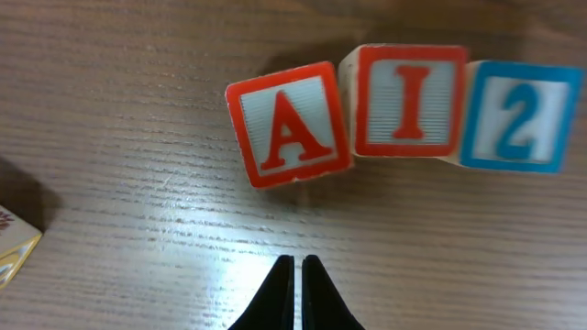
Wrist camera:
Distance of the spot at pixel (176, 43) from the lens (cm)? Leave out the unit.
10.4
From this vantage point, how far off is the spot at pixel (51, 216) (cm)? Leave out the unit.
11.6
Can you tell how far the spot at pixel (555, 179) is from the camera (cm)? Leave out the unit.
11.6
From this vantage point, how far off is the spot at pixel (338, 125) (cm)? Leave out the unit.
8.2
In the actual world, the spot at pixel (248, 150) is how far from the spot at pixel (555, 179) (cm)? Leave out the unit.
12.0
